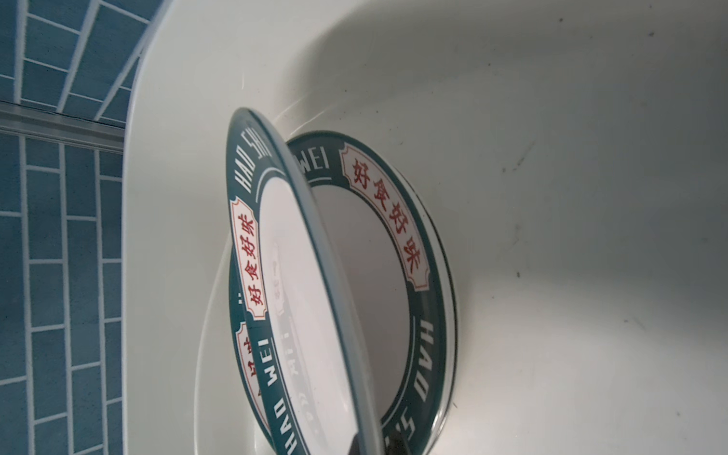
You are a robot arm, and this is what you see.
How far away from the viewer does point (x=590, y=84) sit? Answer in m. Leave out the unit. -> 0.110
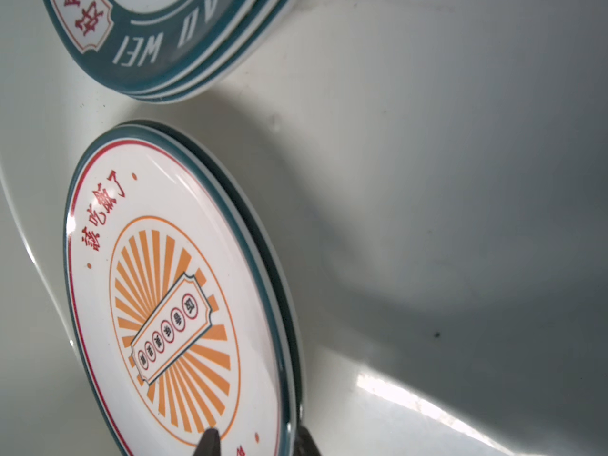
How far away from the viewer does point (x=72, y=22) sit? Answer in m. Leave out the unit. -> 0.129
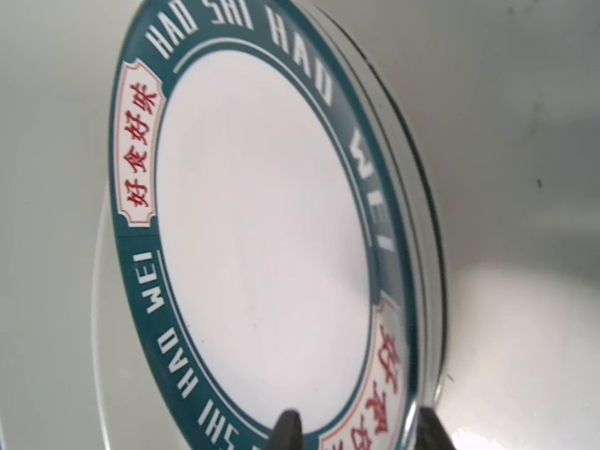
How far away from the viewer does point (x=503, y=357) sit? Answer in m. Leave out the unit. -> 0.116
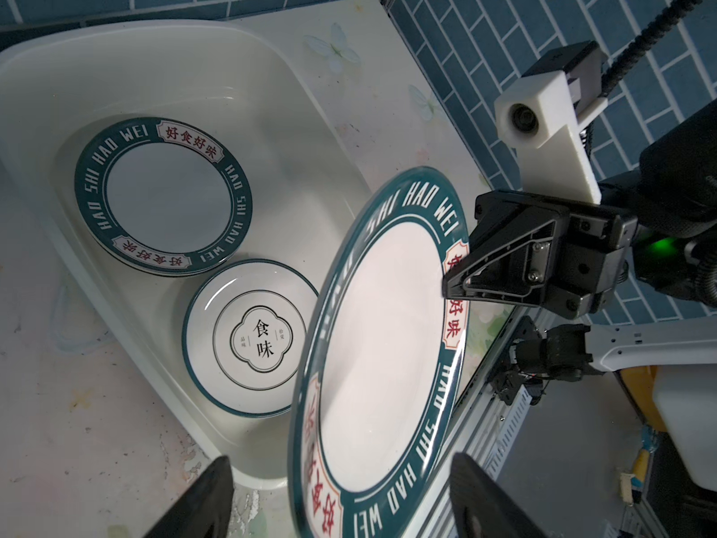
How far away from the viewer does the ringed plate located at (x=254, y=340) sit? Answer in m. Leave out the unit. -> 0.365
